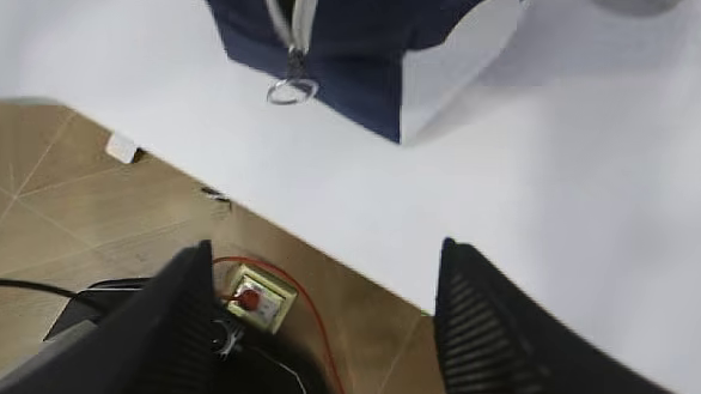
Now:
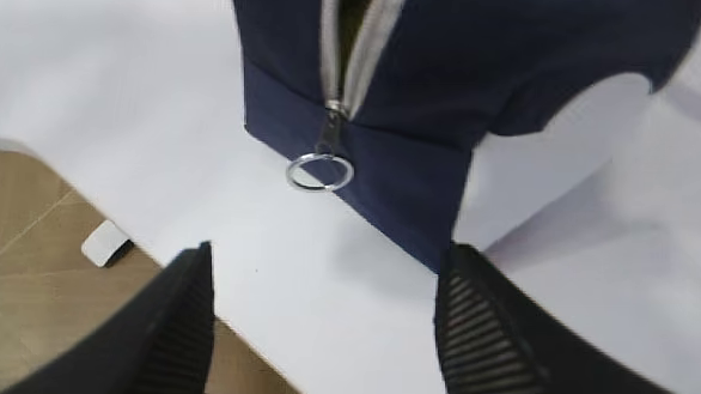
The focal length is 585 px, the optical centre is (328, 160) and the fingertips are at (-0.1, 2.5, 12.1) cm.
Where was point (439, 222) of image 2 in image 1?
[389, 111]
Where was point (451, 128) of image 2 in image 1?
[379, 52]
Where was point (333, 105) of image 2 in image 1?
[289, 48]
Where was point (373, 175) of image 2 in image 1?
[333, 86]
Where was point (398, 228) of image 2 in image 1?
[361, 119]
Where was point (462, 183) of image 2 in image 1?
[399, 84]
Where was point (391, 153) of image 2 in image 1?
[341, 72]
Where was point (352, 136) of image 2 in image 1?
[310, 64]
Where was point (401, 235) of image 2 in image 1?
[364, 123]
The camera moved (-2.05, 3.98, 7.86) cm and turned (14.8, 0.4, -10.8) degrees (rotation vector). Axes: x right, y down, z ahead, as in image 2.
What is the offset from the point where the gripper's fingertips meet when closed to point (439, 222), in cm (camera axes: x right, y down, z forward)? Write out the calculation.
Match in image 1: (389, 111)
Lens distortion: small
With the camera's turn undone = (389, 111) rotated by (-14.8, -0.4, 10.8) degrees = (380, 275)
Parallax in x = 380 - 439 = -59 px
Pixels from centre = 380 - 328 = 52 px
Depth = (focal length × move right - pixels from centre × move ahead) / parallax = (585 × (-2.05) - 52 × 7.86) / (-59) = (-1199.25 - 408.72) / (-59) = -1607.97 / (-59) = 27.3 cm
Right of the camera = (x - centre x) × depth / focal length = (439 - 328) × 27.3 / 585 = 5.2 cm
Down from the camera = (y - centre y) × depth / focal length = (222 - 160) × 27.3 / 585 = 2.9 cm
Offset = (right, down, depth) - fingertips = (5.2, 2.9, 27.3) - (-0.1, 2.5, 12.1) = (5.3, 0.4, 15.2) cm
Would the fingertips close on that exact spot? no
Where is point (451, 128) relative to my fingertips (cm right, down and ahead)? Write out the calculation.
Match in image 1: (379, 52)
Lens distortion: small
With the camera's turn undone = (379, 52) rotated by (-14.8, -0.4, 10.8) degrees = (379, 214)
Parallax in y = 214 - 128 = 86 px
Pixels from centre = 214 - 160 = 54 px
Depth = (focal length × move down - pixels from centre × move ahead) / parallax = (585 × 3.98 - 54 × 7.86) / 86 = (2328.3 - 424.44) / 86 = 1903.86 / 86 = 22.1 cm
Right of the camera = (x - centre x) × depth / focal length = (451 - 328) × 22.1 / 585 = 4.6 cm
Down from the camera = (y - centre y) × depth / focal length = (128 - 160) × 22.1 / 585 = -1.2 cm
Offset = (right, down, depth) - fingertips = (4.6, -1.2, 22.1) - (-0.1, 2.5, 12.1) = (4.7, -3.7, 10.0) cm
Would the fingertips close on that exact spot? no
